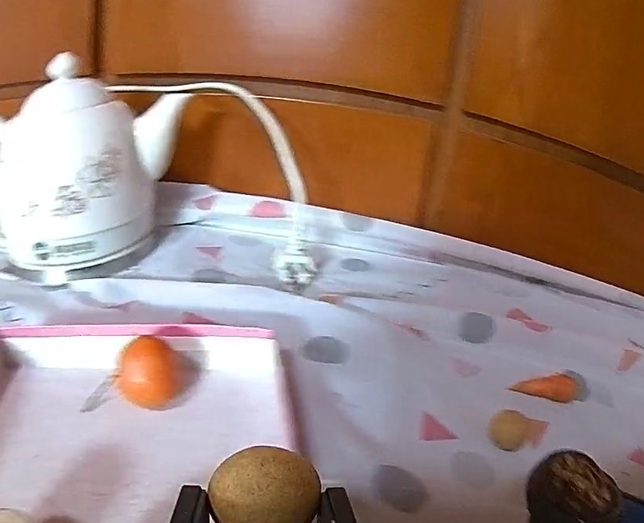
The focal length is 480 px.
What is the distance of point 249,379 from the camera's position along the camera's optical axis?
282 mm

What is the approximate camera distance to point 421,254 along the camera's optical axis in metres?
0.495

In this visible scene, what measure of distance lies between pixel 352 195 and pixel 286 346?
24.2cm

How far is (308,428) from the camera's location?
0.824 feet

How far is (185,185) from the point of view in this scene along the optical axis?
0.502 metres

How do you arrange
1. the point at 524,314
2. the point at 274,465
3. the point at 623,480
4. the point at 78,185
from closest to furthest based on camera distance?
the point at 274,465, the point at 623,480, the point at 78,185, the point at 524,314

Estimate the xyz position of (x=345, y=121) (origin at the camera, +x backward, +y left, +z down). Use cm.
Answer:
(-48.3, -2.6, -14.6)

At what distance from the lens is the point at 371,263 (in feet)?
1.532

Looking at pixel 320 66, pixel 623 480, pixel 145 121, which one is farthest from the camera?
pixel 320 66

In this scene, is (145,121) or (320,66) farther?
(320,66)

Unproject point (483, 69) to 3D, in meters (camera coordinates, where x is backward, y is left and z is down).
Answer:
(-0.444, -0.165, -0.202)

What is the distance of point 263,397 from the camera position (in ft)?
0.889

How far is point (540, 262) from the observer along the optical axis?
1.647 ft

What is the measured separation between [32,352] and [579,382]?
16.38 inches

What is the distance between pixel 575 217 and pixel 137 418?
19.17 inches

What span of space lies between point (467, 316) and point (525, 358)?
61mm

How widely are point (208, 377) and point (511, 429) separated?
19.0 cm

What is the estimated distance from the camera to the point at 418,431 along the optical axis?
0.270 meters

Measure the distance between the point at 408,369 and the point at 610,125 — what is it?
1.209ft

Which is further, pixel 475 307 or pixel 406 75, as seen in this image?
pixel 406 75

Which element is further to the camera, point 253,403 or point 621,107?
point 621,107

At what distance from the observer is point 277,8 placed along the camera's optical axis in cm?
43.7

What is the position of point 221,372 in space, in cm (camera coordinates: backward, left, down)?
(-28.5, 6.2, 6.8)
